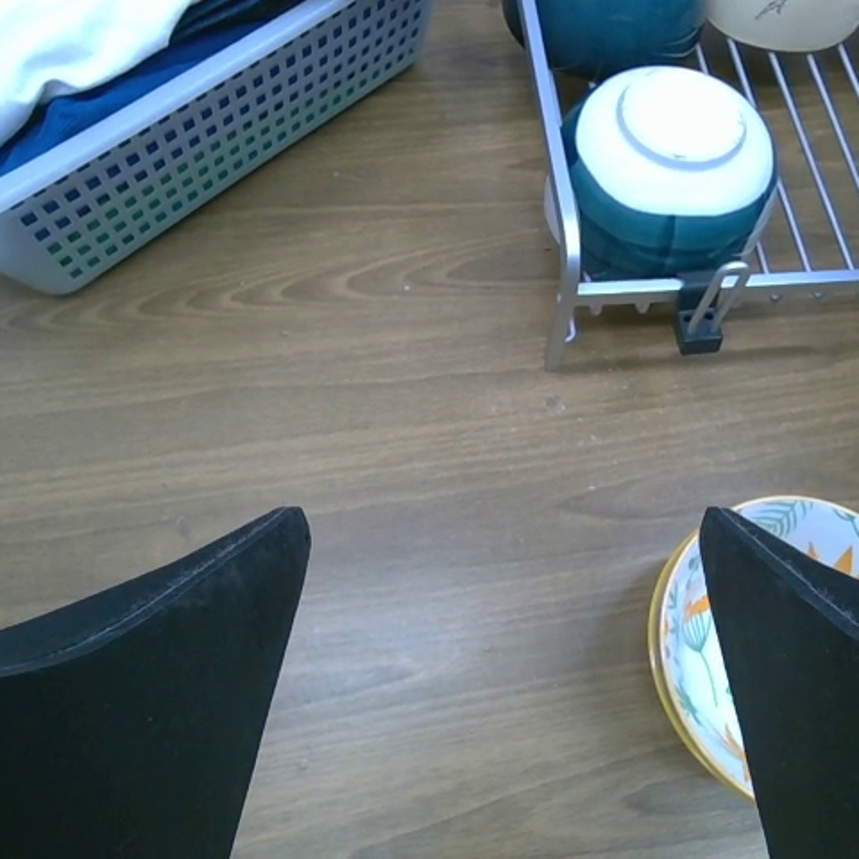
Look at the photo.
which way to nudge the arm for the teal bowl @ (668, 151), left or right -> right
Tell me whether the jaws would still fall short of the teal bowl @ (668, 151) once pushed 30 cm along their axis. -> no
